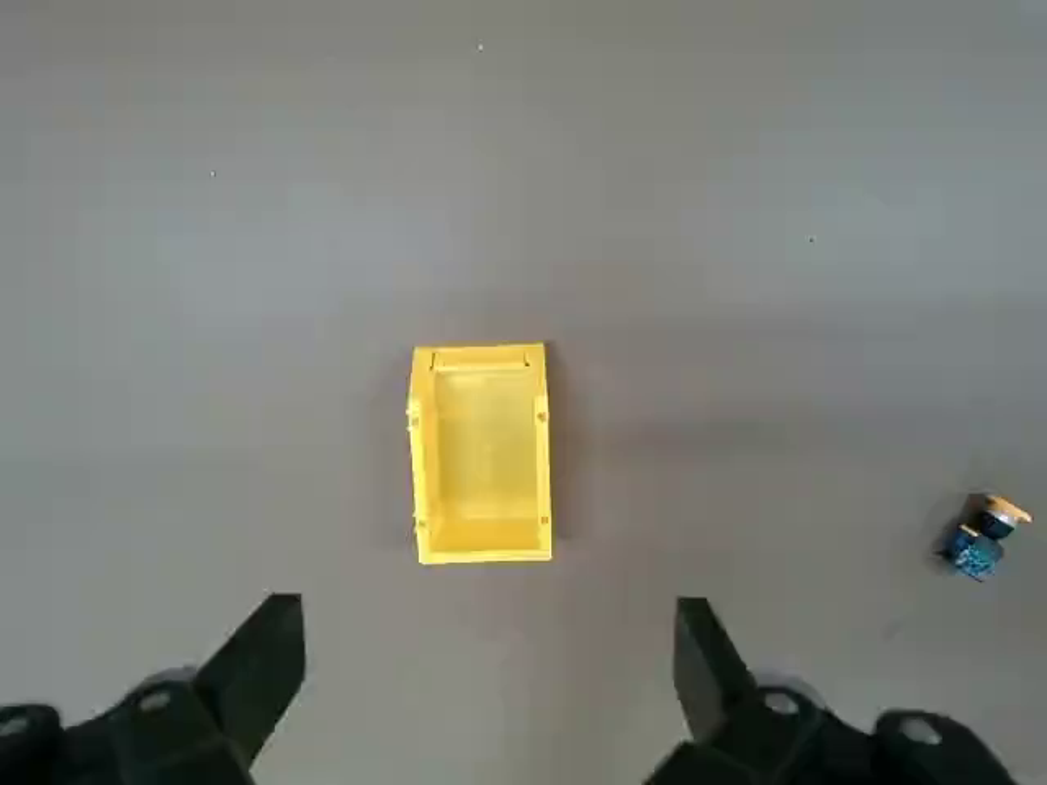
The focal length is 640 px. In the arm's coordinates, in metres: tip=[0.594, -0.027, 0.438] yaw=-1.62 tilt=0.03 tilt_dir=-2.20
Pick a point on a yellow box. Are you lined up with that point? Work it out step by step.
Yellow box: at (478, 399)
Where the gripper would land: (513, 389)
Gap right in the image ≈ -0.033 m
Gap up in the image ≈ -0.010 m
Image right, in the arm's axes = (cos(yaw), sin(yaw)) = (cos(-1.62), sin(-1.62)) = (-0.049, -0.999)
Image up, in the arm's axes = (-sin(yaw), cos(yaw)) = (0.999, -0.049)
Move = gap right × image right + gap up × image up = -0.033 × (-0.049, -0.999) + (-0.010) × (0.999, -0.049) = (-0.008, 0.033) m
New position = tip + move = (0.594, -0.027) + (-0.008, 0.033) = (0.586, 0.006) m
Length of the move = √((-0.008)² + 0.033²) = 0.034 m
Lined up (within 0.02 m)? 0.034 ≥ 0.02, so no
